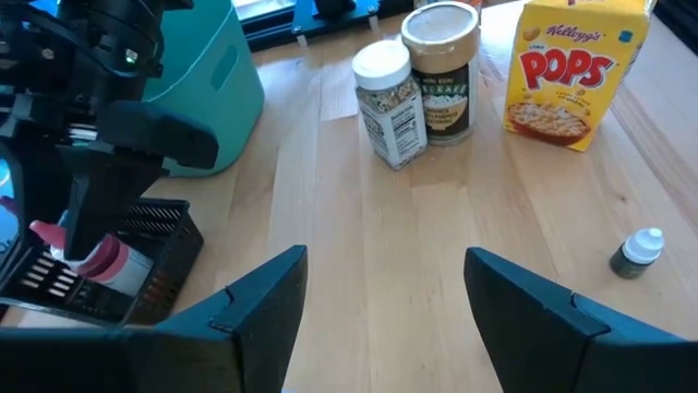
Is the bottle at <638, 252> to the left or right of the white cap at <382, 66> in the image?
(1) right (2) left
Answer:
1
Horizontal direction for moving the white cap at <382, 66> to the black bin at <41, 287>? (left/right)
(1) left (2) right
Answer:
1
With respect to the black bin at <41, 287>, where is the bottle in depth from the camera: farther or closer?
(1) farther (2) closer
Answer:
2
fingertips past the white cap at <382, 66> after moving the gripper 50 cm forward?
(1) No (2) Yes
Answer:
2
